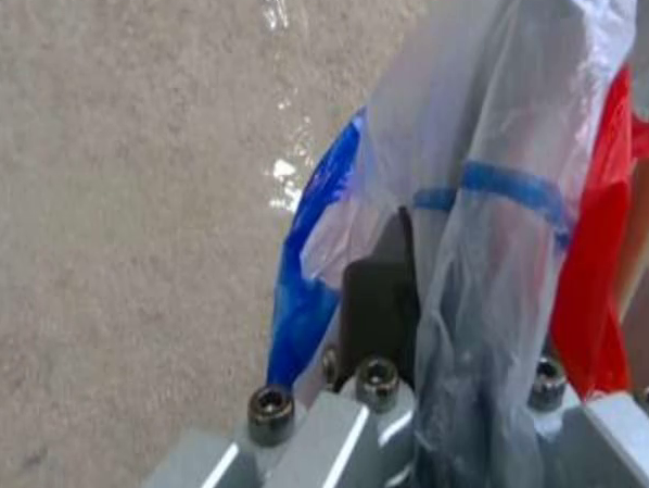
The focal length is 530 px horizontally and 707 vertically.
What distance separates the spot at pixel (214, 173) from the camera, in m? 0.459 m.
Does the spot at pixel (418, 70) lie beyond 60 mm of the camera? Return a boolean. True
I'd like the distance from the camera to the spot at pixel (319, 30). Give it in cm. 52.6 cm.
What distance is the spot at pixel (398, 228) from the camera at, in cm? 11.6 cm.
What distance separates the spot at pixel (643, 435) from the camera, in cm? 7.3 cm.
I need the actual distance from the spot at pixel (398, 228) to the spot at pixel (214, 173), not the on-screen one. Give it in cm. 36.2 cm.
